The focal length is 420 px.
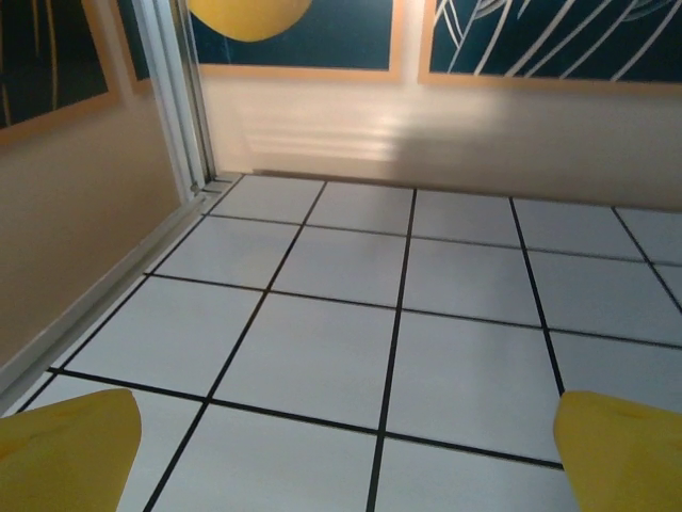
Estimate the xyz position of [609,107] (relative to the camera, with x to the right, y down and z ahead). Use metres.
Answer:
(0.266, -0.149, 0.411)

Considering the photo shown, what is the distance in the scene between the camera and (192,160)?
50.8cm

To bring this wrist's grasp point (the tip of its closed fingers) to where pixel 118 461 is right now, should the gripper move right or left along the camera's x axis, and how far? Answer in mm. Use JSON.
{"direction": "left", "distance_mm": 47}

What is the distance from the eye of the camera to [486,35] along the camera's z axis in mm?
402

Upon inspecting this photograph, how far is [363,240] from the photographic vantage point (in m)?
0.377

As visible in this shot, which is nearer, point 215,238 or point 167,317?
point 167,317

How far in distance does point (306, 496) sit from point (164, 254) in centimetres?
24.1

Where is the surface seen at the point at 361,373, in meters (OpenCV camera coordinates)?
(0.014, 0.069, 0.254)

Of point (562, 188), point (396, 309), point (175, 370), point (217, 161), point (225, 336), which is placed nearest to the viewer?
point (175, 370)

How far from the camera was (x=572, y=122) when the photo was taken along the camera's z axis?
0.424 m

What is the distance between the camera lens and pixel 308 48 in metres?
0.441

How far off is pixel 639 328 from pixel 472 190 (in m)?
0.236

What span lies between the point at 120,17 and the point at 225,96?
12.4 centimetres

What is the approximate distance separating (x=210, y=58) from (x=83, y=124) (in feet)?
0.545

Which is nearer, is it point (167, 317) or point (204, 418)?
point (204, 418)

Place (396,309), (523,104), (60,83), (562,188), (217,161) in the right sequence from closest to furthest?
(396,309) → (60,83) → (523,104) → (562,188) → (217,161)

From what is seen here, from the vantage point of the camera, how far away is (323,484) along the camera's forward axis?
0.199 m

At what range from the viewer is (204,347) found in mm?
273

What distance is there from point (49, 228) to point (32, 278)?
4.2cm

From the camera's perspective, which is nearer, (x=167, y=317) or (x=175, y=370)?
(x=175, y=370)

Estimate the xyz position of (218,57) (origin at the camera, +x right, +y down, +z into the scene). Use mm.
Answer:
(-133, -223, 464)

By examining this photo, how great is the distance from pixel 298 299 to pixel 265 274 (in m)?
0.041

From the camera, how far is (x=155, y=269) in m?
0.343

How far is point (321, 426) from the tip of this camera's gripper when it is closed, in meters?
0.144

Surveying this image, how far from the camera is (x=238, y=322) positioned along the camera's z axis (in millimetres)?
292

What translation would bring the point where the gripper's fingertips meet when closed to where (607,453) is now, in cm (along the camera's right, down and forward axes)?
(4.8, 0.2, -1.6)

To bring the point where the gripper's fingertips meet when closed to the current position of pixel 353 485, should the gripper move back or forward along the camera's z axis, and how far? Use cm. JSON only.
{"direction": "forward", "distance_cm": 10.6}
